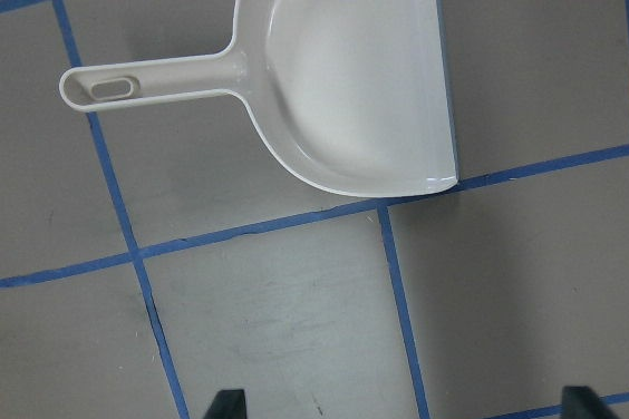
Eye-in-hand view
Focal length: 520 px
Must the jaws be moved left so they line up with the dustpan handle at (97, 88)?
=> yep
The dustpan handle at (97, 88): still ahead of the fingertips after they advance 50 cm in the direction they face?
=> nope
